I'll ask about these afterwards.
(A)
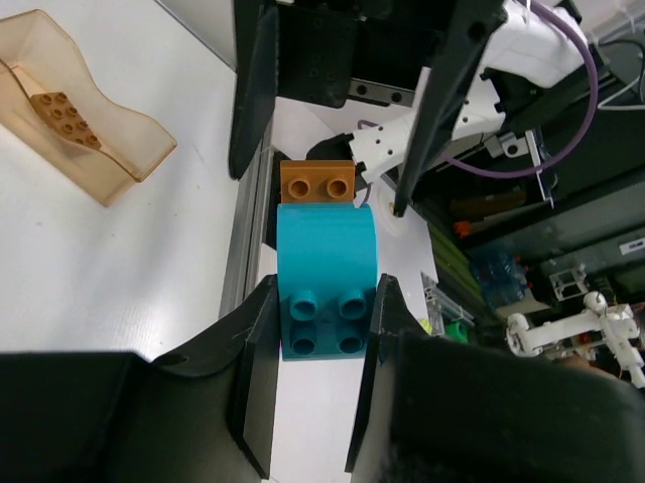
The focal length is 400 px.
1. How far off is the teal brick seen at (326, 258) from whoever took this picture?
0.127 m.
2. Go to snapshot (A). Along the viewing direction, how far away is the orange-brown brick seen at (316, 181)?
0.165 m.
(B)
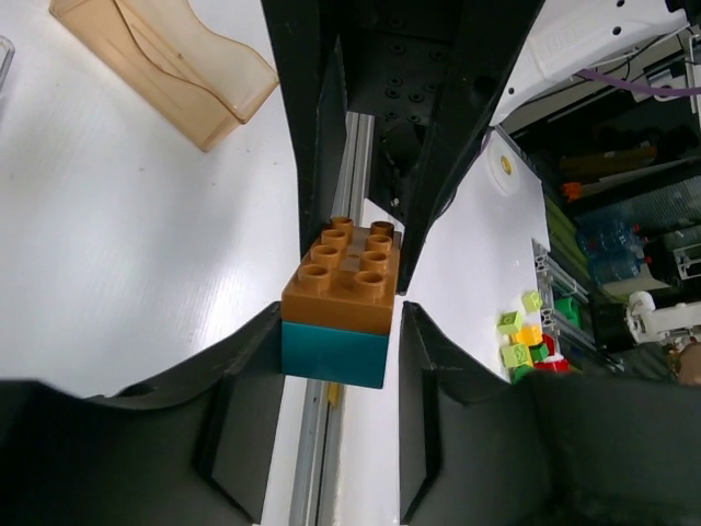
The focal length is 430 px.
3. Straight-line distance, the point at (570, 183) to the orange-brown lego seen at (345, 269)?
4.588 m.
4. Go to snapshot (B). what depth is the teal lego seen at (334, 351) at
0.129 m.
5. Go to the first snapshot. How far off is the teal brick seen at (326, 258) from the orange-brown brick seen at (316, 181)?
0.049 m.
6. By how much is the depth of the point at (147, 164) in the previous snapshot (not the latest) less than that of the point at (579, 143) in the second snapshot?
3.489 m.
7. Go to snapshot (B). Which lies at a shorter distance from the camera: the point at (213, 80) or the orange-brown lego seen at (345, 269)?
The orange-brown lego seen at (345, 269).
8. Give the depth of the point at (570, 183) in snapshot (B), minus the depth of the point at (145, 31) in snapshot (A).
3.586 m.
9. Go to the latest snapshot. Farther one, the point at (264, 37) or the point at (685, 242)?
The point at (685, 242).
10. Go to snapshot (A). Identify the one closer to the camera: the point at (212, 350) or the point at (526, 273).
The point at (212, 350).
